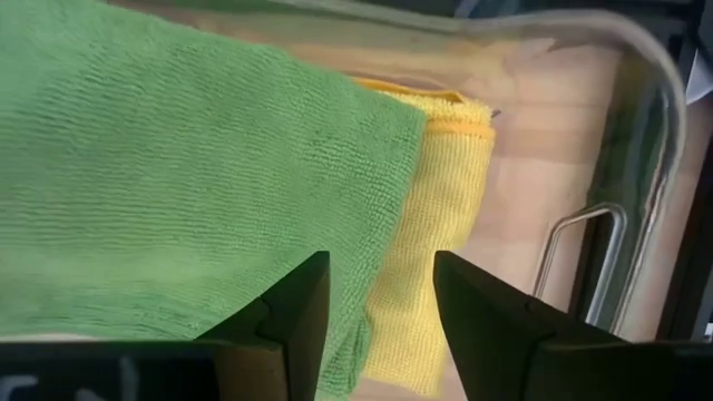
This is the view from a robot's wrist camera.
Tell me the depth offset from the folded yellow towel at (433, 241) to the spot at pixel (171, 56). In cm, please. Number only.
-4.0
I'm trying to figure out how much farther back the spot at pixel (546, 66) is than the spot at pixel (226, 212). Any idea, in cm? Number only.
3.7
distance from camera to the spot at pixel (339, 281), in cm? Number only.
16.1
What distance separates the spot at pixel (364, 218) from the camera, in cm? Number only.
16.1
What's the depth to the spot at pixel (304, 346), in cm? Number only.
7.2
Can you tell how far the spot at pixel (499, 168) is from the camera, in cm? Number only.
20.1
